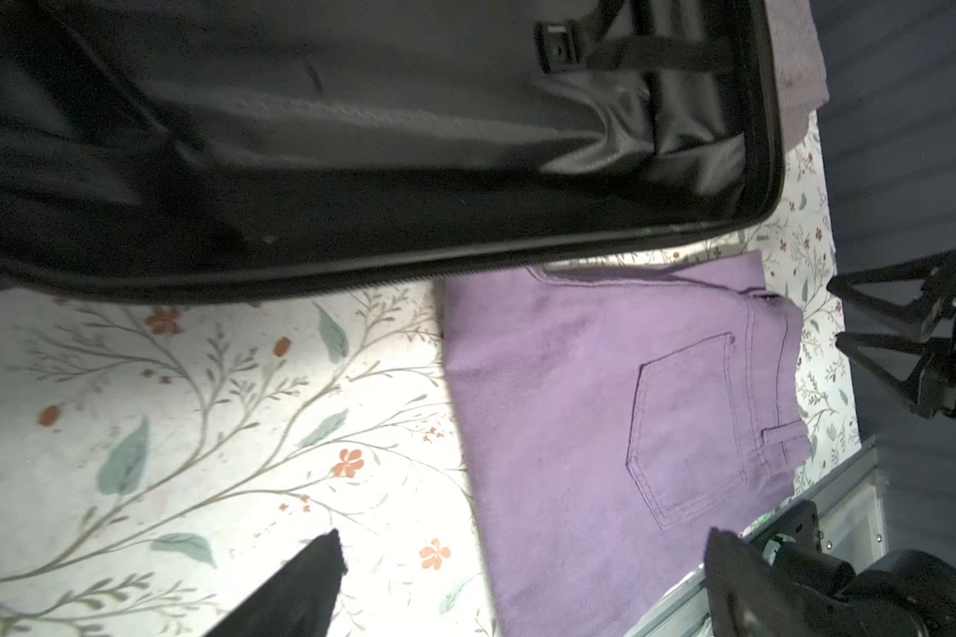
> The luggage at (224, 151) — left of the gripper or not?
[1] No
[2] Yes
2
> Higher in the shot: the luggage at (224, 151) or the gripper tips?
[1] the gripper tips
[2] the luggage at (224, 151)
2
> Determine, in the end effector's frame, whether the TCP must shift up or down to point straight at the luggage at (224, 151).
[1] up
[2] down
1
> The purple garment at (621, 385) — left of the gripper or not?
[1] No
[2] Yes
1
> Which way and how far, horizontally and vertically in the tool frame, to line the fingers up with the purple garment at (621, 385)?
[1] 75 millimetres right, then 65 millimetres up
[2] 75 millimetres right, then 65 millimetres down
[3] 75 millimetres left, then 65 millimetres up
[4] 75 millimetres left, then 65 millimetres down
2
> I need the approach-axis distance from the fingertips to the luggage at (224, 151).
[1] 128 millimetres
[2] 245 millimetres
1
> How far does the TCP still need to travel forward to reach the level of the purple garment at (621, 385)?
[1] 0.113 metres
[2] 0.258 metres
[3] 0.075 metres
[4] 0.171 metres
4
